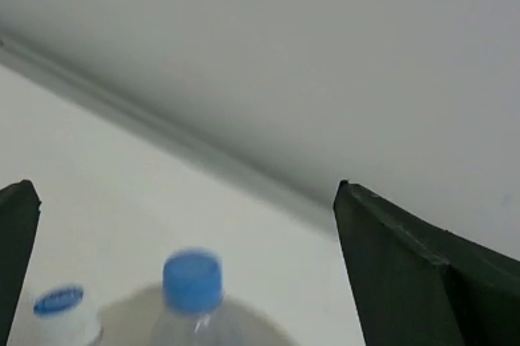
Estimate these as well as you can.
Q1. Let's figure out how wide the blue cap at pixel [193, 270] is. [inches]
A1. around 1.2 in

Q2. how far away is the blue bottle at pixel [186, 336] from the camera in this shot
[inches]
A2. around 12.5 in

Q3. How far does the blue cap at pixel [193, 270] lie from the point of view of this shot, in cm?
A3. around 27.9 cm

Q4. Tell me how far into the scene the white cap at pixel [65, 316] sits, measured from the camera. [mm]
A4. around 281 mm

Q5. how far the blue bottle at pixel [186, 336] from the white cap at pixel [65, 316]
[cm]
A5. around 7.7 cm

